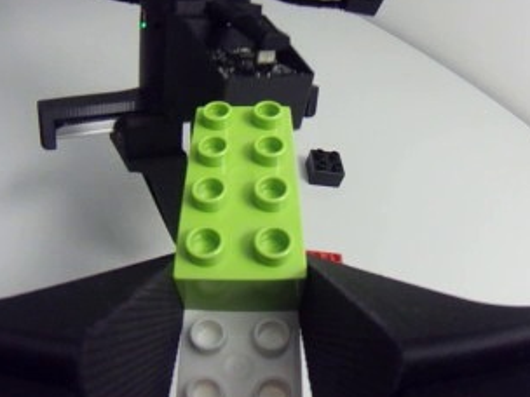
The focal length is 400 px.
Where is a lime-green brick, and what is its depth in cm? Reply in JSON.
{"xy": [239, 265], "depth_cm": 9.5}
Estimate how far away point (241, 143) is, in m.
0.125
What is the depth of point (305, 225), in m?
0.345
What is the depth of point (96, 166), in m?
0.347
